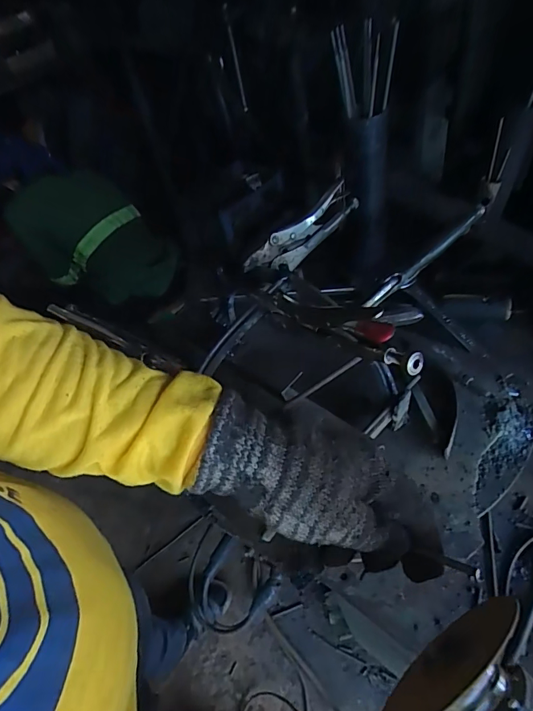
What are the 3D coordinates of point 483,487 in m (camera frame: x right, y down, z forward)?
(0.197, 0.120, 0.403)

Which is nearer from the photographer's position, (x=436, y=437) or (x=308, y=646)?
(x=436, y=437)

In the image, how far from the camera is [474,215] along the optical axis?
1.454 ft

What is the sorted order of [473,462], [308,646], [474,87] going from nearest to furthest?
[473,462]
[474,87]
[308,646]

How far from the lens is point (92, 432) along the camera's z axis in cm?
26.4

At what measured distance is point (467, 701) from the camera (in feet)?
0.739

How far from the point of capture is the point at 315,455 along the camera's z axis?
0.872 ft

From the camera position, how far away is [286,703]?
961 millimetres

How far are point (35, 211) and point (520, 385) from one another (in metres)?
1.523

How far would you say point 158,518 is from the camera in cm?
129.3

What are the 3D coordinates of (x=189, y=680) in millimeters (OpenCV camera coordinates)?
(-181, 760, 1040)

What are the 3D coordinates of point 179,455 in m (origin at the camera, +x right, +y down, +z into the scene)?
(-0.053, 0.060, 0.269)

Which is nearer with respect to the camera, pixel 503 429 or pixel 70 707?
pixel 70 707

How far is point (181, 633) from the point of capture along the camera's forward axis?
3.295 ft

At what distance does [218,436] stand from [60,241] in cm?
143.6

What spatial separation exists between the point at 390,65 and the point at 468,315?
0.282 meters

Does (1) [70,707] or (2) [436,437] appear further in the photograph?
(2) [436,437]

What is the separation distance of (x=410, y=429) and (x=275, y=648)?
879 mm

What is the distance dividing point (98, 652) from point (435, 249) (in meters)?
0.416

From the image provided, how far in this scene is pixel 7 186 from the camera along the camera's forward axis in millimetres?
1476

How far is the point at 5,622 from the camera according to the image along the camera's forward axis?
0.216 meters

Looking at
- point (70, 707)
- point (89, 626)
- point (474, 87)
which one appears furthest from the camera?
point (474, 87)

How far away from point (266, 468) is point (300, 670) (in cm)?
98.2
